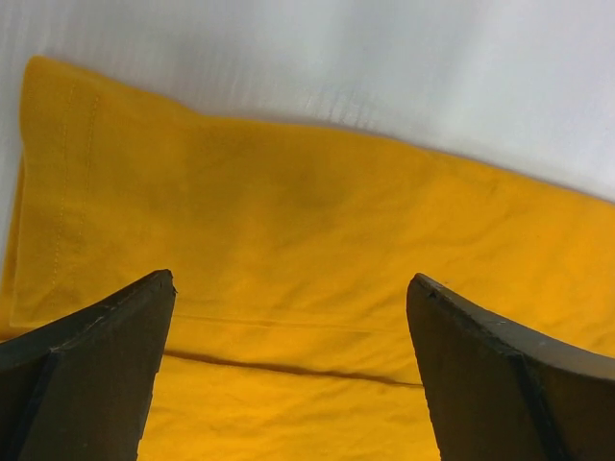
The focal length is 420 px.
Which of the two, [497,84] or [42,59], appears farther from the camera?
[497,84]

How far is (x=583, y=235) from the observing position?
24.0 centimetres

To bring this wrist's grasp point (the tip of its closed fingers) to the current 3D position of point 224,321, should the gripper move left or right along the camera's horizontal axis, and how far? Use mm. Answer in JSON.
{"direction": "left", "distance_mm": 31}

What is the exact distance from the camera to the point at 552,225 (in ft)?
0.752

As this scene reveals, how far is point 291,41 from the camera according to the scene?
15.5 centimetres

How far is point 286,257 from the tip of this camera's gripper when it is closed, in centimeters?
4.2

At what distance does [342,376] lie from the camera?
0.753 feet

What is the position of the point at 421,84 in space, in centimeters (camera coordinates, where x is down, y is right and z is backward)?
(-6.2, 4.8, -17.8)

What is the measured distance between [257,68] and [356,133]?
0.164ft

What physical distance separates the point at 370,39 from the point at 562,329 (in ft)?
0.721

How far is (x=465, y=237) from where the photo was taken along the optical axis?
21.6cm

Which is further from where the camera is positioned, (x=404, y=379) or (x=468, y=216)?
(x=404, y=379)

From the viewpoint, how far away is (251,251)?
184 millimetres

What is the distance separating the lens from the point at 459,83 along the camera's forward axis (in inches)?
7.21

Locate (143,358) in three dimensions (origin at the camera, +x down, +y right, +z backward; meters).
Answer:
(0.037, -0.048, -0.118)

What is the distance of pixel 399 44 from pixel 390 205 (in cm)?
6.9

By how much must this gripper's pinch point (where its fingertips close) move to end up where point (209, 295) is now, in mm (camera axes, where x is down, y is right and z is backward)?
(10, -37, -36)

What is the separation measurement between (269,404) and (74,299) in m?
0.114

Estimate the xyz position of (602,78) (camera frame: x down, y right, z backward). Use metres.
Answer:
(-0.073, 0.142, -0.205)

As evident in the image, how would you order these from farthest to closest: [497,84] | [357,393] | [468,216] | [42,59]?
[357,393], [468,216], [497,84], [42,59]

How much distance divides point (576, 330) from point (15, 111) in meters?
0.321

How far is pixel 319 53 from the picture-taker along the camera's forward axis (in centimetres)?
16.0

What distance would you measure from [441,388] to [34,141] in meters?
0.155

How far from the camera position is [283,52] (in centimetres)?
15.6

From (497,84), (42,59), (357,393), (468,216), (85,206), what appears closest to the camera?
(42,59)

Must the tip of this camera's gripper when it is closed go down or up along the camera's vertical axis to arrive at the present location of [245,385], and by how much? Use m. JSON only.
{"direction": "down", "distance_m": 0.060}

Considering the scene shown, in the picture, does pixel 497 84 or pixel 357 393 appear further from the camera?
pixel 357 393
